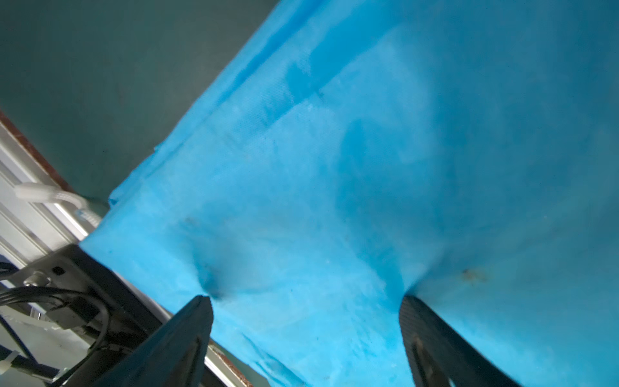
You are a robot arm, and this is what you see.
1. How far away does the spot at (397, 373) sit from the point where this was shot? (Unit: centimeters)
About 12.2cm.
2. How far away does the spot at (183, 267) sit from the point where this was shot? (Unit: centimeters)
About 10.2cm.
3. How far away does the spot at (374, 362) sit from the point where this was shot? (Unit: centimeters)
About 12.0cm.
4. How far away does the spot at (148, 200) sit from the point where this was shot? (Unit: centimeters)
About 8.7cm.
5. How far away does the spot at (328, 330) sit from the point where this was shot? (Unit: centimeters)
About 11.2cm.
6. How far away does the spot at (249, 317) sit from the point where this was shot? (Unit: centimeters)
About 11.3cm.
